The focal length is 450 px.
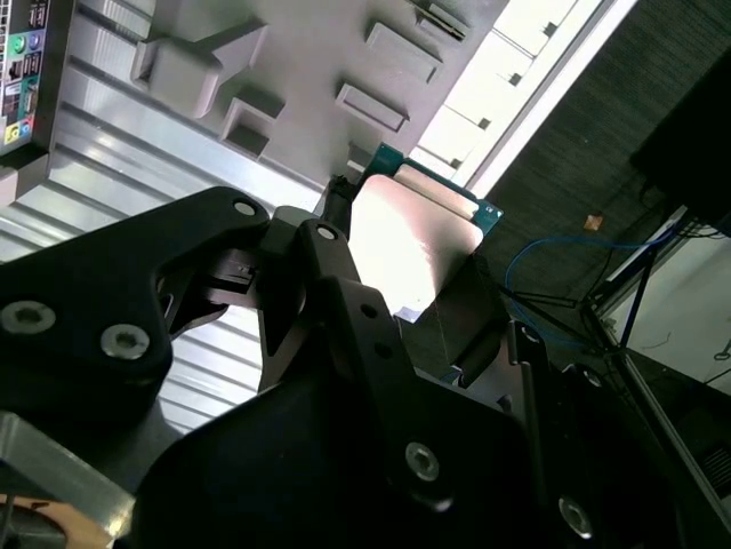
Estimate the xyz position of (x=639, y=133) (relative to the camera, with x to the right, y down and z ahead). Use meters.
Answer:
(0.718, -0.359, 1.168)

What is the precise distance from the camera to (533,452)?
80 mm

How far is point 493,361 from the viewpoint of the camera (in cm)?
11.9

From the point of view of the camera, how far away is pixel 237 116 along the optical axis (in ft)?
1.091

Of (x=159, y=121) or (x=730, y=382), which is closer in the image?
(x=159, y=121)

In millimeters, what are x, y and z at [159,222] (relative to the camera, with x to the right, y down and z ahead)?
(-42, -10, 92)

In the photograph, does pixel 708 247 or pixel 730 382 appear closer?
pixel 708 247

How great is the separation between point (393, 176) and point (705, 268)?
1425 mm

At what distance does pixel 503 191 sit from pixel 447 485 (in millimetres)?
1304

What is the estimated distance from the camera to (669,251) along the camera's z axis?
120.3cm

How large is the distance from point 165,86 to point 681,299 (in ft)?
4.906

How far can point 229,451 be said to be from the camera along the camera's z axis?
62mm

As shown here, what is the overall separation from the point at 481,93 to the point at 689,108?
1077mm

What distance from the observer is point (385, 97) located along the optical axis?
0.349 meters

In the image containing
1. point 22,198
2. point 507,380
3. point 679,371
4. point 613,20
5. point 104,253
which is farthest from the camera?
point 679,371

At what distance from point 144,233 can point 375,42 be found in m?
0.287

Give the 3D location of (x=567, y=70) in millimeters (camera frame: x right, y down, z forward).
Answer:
(154, -152, 339)

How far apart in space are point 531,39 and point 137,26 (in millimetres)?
290

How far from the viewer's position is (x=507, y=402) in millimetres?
100

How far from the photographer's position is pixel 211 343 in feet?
1.580

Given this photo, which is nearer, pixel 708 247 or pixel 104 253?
pixel 104 253

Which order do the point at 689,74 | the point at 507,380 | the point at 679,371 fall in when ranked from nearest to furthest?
1. the point at 507,380
2. the point at 689,74
3. the point at 679,371

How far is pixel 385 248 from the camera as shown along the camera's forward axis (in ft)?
0.525
